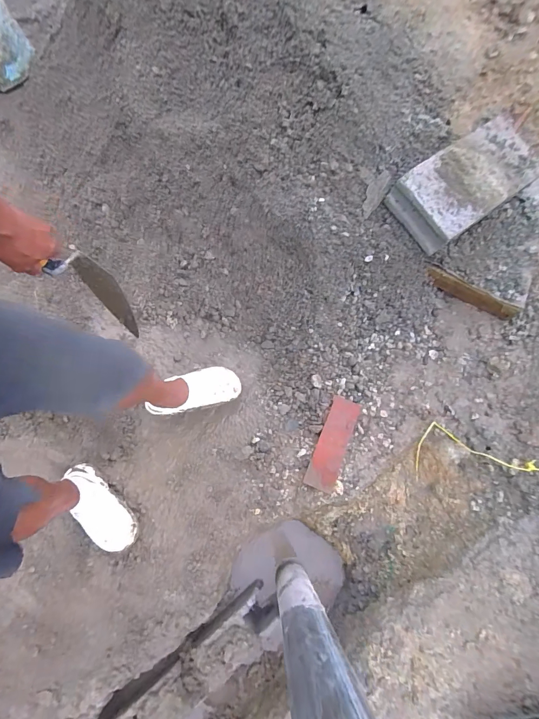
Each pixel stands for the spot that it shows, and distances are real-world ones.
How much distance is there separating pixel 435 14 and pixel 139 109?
1.301 metres

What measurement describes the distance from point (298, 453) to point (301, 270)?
50.8cm

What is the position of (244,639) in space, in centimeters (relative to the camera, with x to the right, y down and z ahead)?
(-6.4, 71.2, 93.2)

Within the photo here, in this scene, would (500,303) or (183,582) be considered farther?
(500,303)

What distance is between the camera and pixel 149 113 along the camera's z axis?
1142 mm

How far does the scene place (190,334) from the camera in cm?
115.8

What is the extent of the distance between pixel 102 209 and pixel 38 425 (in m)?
0.708

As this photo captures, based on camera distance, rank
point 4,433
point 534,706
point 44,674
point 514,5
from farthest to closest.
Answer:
point 514,5
point 4,433
point 44,674
point 534,706

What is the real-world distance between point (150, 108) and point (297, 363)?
925 mm

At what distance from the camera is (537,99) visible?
4.504 feet

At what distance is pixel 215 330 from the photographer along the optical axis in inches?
44.98

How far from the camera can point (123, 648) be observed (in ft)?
2.983

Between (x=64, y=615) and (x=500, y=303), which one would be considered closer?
(x=64, y=615)

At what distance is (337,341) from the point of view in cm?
106.2

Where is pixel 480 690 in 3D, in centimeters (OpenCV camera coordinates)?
(47.7, 74.7, 82.7)

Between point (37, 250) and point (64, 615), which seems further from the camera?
point (64, 615)

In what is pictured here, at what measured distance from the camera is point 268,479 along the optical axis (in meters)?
0.996

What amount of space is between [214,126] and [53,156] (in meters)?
0.661

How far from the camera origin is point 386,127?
104.6 centimetres

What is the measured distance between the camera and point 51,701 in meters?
0.899

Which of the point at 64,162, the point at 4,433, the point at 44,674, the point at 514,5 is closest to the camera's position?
the point at 44,674

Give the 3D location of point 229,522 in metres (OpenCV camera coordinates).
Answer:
(-0.107, 0.434, 0.976)

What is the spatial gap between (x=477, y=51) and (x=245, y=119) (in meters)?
1.103
